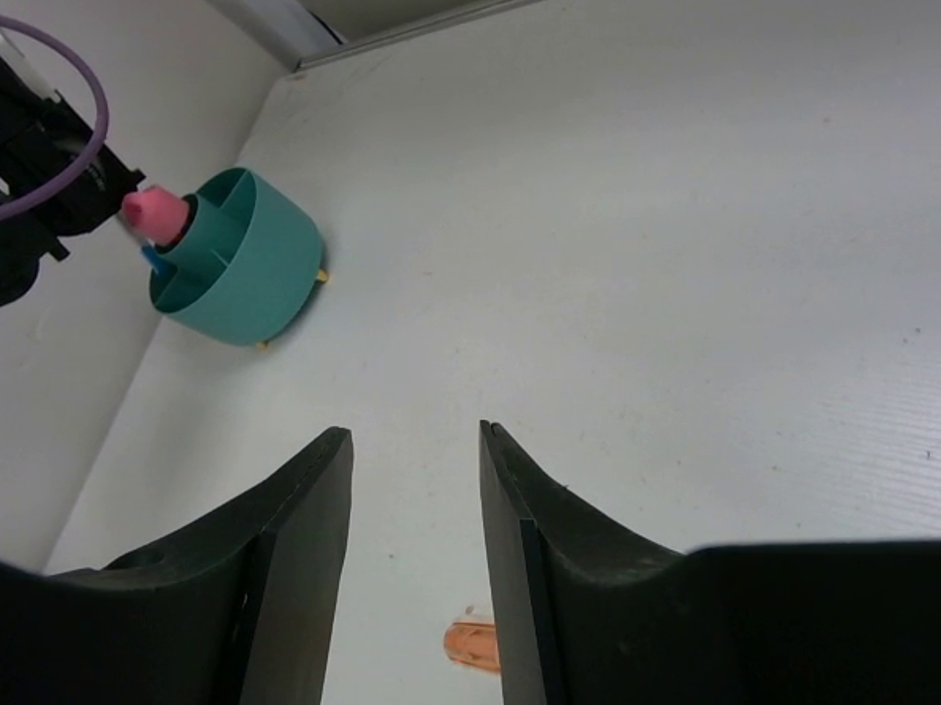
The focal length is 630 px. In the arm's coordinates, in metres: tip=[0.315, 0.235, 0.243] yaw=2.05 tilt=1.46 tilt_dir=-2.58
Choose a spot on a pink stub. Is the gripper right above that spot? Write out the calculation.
Pink stub: at (154, 211)
Spot straight below the gripper: (688, 592)
Gap right in the image: about -0.303 m
Gap up in the image: about 0.297 m
Image right, in the arm's axes = (cos(yaw), sin(yaw)) = (cos(2.05), sin(2.05)) = (-0.461, 0.887)
Image up, in the arm's axes = (-sin(yaw), cos(yaw)) = (-0.887, -0.461)
Move = gap right * image right + gap up * image up = -0.303 * (-0.461, 0.887) + 0.297 * (-0.887, -0.461) = (-0.124, -0.406) m
New position = tip + move = (0.315, 0.235) + (-0.124, -0.406) = (0.191, -0.171) m
Distance to move = sqrt((-0.124)^2 + (-0.406)^2) = 0.425 m
Lined up (within 0.02 m)? 0.425 >= 0.02, so no
